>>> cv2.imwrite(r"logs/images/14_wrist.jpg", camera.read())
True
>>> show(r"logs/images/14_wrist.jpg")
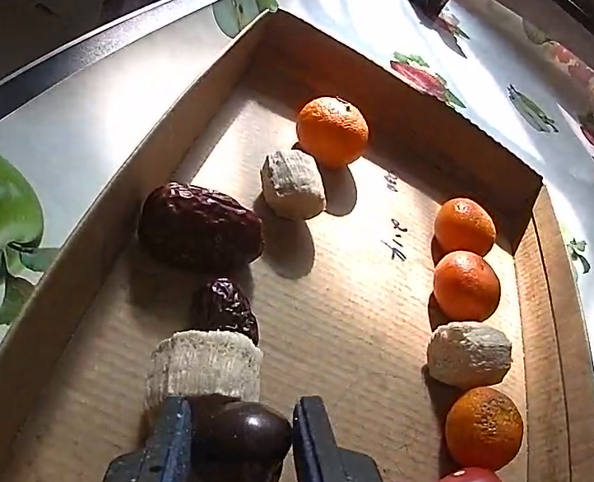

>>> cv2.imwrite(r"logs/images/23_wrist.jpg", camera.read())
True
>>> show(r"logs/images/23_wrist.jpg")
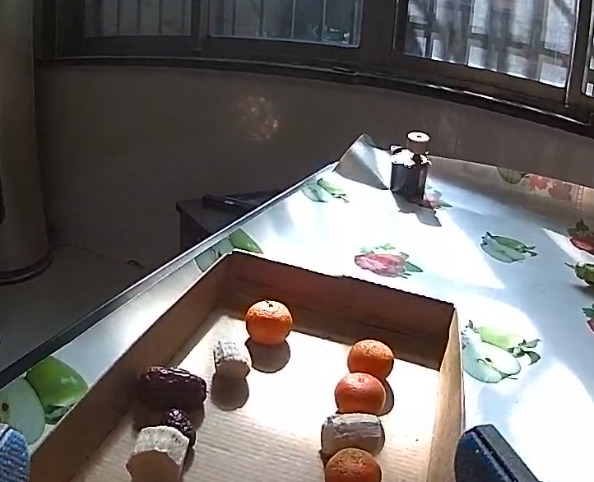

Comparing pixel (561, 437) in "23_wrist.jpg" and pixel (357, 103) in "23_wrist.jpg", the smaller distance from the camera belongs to pixel (561, 437) in "23_wrist.jpg".
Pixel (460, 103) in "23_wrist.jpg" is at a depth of 52.4 inches.
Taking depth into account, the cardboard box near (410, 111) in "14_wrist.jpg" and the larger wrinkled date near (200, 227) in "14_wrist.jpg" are 6.9 inches apart.
